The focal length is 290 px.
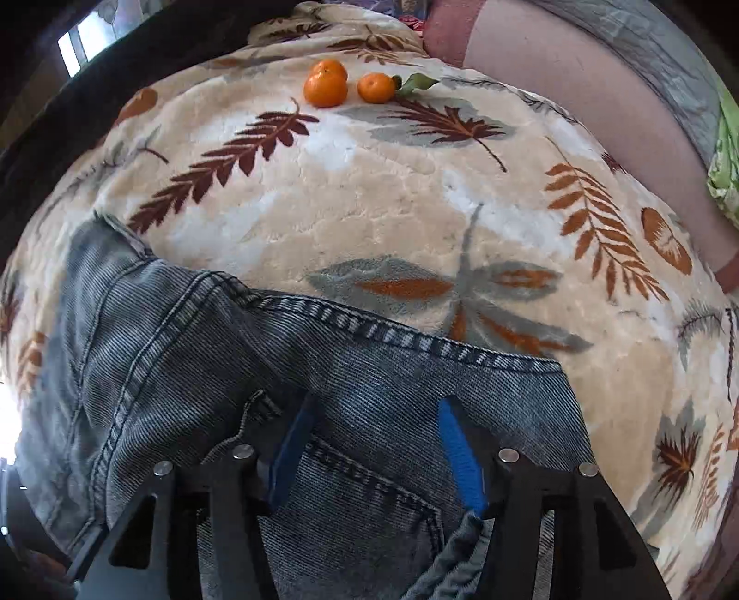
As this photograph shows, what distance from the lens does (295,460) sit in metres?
0.08

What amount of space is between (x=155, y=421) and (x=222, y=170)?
0.545 ft

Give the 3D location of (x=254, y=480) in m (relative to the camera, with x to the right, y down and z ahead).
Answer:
(-0.032, 0.041, 0.063)

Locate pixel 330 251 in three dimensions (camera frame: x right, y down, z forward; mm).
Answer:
(-23, -38, 141)

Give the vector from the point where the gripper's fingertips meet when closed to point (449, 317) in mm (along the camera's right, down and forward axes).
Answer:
(36, -40, 7)

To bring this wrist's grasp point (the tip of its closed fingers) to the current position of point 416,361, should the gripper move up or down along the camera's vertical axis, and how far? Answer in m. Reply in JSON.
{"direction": "up", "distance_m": 0.022}

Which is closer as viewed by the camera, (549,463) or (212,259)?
(549,463)

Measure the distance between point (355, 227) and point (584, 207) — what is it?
0.20 metres

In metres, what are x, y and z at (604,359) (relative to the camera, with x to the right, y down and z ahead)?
(0.145, 0.022, 0.135)

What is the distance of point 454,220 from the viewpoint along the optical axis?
15.6 cm

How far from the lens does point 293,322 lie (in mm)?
109

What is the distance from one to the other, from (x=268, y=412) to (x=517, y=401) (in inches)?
4.01

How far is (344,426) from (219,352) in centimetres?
5.5

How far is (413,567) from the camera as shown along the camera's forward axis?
0.275ft

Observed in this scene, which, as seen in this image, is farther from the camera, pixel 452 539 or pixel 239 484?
pixel 452 539

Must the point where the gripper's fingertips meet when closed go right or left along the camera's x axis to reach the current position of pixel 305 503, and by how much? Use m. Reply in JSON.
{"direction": "left", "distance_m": 0.026}

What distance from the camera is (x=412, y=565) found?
84mm

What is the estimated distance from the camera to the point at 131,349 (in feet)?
0.27

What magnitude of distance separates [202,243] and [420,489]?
0.17 metres

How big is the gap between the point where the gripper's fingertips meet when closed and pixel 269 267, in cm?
8.6

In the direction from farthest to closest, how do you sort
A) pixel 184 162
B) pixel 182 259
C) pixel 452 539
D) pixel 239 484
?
pixel 184 162 → pixel 182 259 → pixel 452 539 → pixel 239 484

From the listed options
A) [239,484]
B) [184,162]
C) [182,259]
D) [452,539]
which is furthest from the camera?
[184,162]

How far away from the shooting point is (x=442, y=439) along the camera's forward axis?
103 millimetres

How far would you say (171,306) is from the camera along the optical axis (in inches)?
3.60

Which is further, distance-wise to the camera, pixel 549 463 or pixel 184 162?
pixel 184 162

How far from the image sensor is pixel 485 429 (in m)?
0.09

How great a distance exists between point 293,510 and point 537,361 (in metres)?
0.12
